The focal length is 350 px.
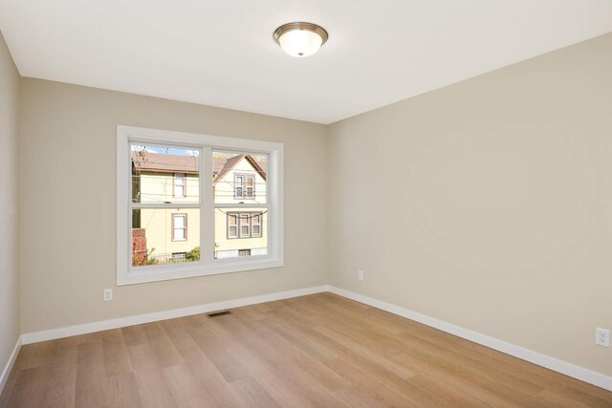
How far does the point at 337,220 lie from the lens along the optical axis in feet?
16.1

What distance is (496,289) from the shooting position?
119 inches

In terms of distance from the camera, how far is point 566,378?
99.2 inches

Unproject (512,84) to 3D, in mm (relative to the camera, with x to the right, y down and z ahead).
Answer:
(1722, -999, 2900)

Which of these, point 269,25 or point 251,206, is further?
point 251,206

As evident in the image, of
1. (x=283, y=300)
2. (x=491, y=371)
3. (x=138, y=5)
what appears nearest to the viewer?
(x=138, y=5)

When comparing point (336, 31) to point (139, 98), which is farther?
point (139, 98)

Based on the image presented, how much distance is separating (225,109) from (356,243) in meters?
2.36

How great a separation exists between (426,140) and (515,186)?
103 cm

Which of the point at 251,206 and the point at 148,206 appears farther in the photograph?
the point at 251,206

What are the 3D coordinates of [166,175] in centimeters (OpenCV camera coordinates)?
(-160, -33, 398)

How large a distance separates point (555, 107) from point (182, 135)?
352 cm

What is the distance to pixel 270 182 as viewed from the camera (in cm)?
473

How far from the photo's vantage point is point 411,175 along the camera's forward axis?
381 centimetres

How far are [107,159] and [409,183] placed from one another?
10.4ft

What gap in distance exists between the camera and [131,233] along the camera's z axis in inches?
149

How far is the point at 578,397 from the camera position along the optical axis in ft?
7.46

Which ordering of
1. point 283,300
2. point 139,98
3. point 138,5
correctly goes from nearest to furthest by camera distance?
point 138,5
point 139,98
point 283,300

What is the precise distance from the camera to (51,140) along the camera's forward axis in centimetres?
325

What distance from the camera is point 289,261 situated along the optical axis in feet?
15.5

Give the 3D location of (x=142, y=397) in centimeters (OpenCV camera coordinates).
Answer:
(-108, 127, 229)

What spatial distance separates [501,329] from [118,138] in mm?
4038

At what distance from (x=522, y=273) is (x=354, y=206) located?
2.15m
